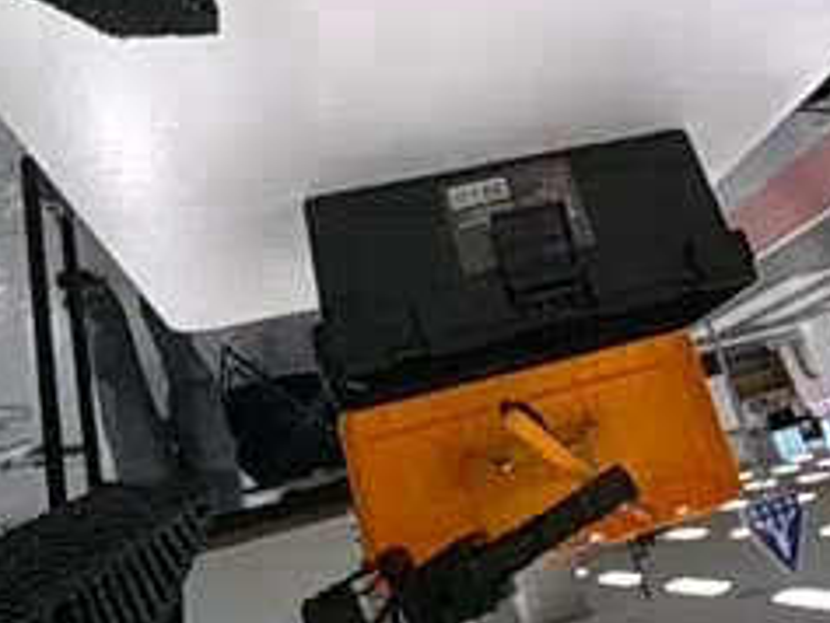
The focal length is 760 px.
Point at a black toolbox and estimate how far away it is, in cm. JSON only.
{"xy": [502, 267], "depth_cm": 58.5}
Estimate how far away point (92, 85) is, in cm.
40.2
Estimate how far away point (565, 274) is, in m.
0.584
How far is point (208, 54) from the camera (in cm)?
40.3
